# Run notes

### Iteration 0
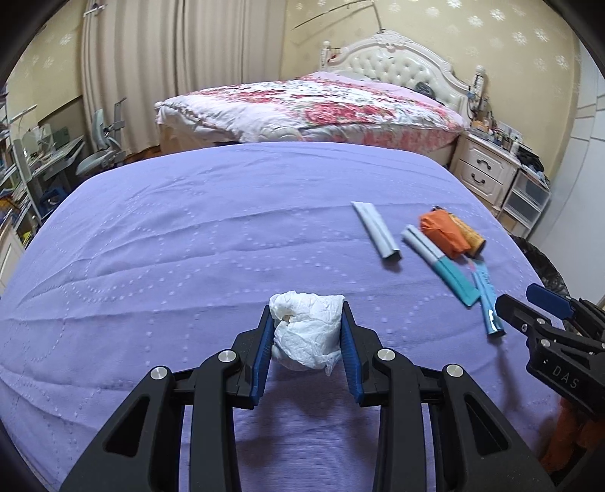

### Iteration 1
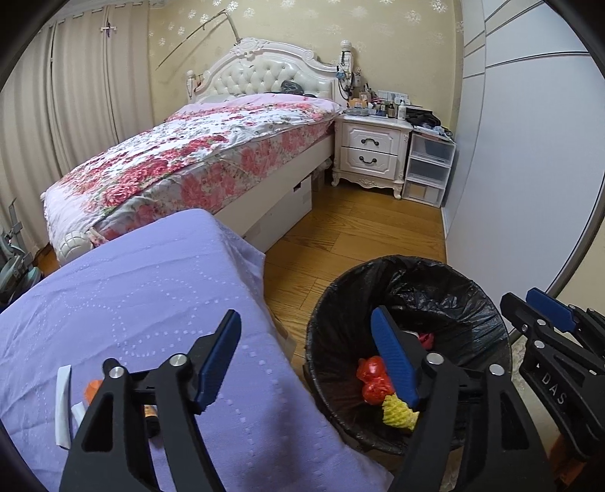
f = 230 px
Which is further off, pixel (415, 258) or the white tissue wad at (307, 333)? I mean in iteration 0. Pixel (415, 258).

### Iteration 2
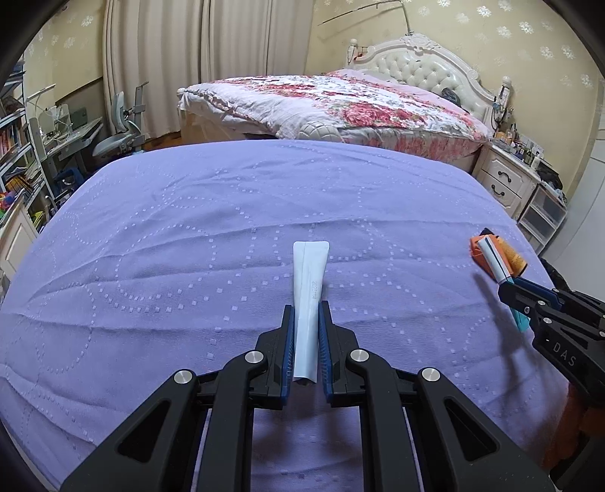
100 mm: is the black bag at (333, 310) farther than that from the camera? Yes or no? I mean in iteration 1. Yes.
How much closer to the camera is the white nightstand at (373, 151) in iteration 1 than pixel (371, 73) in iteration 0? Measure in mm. 351 mm.

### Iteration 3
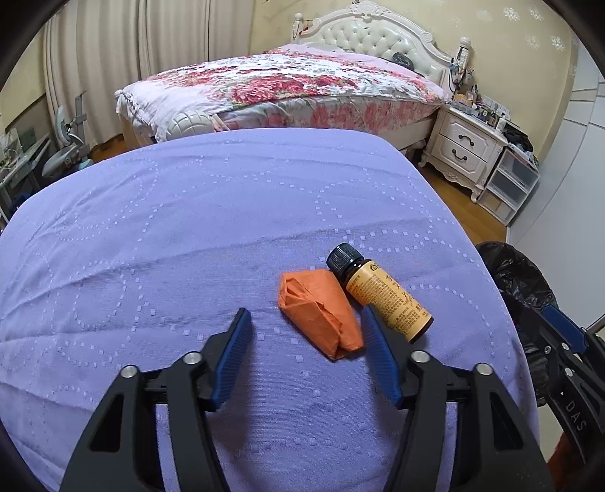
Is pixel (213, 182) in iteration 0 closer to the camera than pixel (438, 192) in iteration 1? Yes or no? Yes.
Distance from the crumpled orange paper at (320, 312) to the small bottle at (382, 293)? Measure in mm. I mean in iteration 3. 35 mm.
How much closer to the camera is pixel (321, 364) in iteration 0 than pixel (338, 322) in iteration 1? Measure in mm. 203 mm.
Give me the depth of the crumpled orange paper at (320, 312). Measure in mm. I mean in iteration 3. 112 mm.
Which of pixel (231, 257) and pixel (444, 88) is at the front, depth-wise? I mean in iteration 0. Pixel (231, 257).
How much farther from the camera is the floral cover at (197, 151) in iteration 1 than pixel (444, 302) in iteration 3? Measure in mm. 476 mm.
